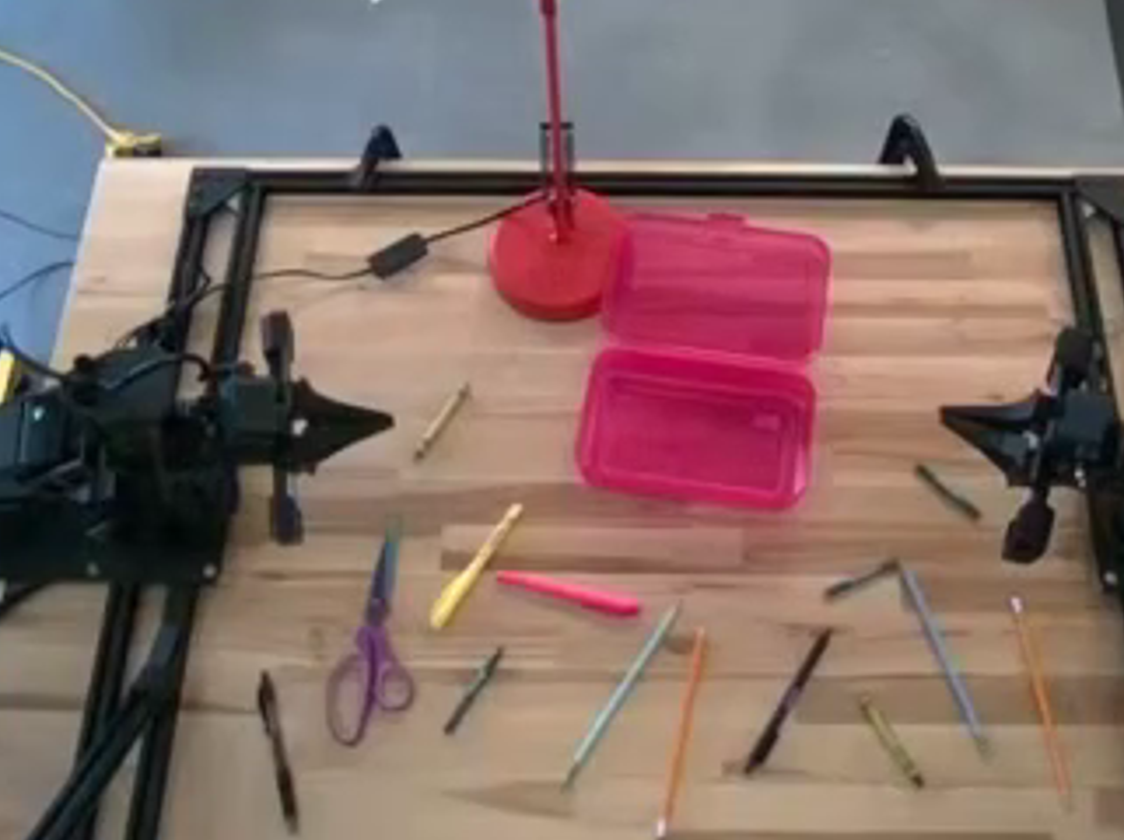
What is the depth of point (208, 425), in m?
0.85
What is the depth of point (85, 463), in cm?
80.2
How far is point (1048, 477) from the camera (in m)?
0.88
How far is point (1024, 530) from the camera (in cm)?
84.0
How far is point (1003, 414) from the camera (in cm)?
89.1
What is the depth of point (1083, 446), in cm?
80.6
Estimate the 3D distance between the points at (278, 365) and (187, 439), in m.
0.09
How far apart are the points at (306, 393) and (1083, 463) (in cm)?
58.8
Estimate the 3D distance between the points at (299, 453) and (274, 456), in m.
0.02
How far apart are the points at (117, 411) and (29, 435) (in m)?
0.11
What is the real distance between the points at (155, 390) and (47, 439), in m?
0.11
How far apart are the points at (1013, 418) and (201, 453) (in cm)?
63.1
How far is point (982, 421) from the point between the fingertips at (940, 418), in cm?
3.3
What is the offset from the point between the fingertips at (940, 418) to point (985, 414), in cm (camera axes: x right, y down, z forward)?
3.2, -0.4, -1.7
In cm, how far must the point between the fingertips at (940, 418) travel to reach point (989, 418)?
3.9
